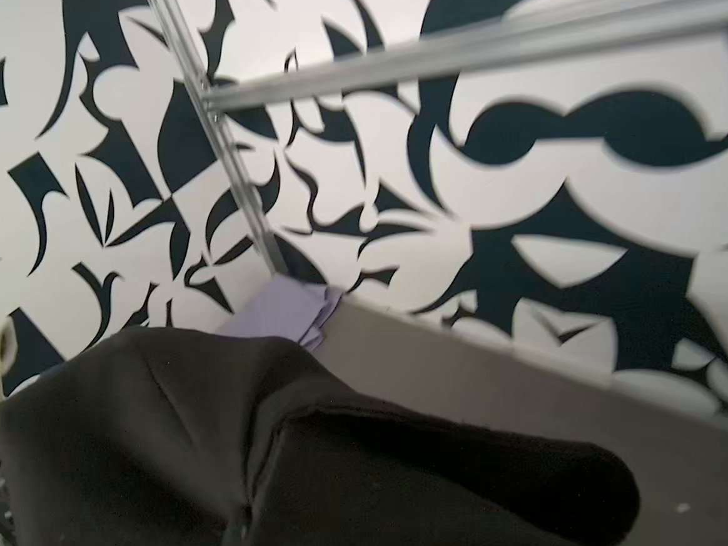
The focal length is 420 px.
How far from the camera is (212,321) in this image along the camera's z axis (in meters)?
0.892

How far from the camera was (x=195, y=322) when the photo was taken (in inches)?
33.81

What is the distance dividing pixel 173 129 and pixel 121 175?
0.433 feet

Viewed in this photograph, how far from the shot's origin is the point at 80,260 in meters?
0.655

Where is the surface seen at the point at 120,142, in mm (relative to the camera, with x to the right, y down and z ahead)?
(-429, -214, 677)

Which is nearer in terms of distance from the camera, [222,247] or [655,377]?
[655,377]

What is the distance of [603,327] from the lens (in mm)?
608

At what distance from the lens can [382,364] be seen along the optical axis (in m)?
0.736

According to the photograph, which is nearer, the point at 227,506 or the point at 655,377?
the point at 227,506

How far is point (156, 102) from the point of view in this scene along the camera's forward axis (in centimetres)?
71.6

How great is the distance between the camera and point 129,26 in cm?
65.7

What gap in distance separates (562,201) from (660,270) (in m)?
0.117

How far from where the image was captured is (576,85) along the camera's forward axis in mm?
468

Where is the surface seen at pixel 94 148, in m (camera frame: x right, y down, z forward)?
(-0.457, -0.198, 0.643)

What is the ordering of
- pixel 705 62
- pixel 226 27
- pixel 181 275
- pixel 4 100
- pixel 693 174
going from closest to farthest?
pixel 705 62
pixel 693 174
pixel 4 100
pixel 226 27
pixel 181 275

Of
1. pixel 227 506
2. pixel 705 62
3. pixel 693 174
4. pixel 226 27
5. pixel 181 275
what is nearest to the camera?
pixel 227 506

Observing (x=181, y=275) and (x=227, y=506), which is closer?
(x=227, y=506)

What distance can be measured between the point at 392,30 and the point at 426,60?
2.44 inches

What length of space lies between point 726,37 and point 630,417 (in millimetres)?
380

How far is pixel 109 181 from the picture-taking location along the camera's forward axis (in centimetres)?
67.3

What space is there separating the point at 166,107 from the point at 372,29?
418 millimetres

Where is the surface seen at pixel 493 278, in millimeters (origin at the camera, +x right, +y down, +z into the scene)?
(180, 10, 673)

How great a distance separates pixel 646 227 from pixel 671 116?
0.112m
